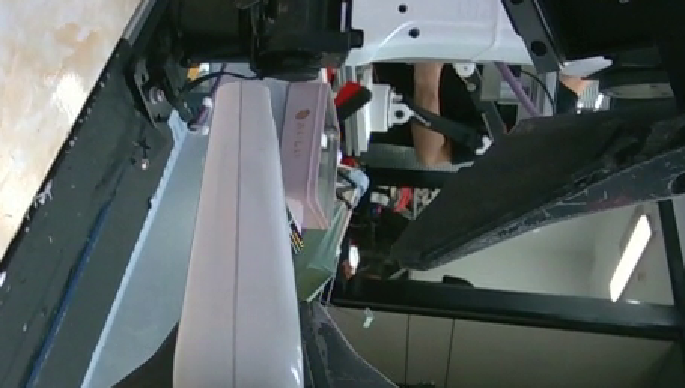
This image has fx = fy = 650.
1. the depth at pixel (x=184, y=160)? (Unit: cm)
About 57 centimetres.
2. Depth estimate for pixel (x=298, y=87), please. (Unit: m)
About 0.96 metres.
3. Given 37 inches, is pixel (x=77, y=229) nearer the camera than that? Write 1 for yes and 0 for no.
1
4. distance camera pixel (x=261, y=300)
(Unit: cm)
About 9 centimetres.
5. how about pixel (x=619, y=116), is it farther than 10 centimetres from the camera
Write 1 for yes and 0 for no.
1
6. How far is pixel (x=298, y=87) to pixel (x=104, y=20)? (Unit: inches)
About 21 inches.
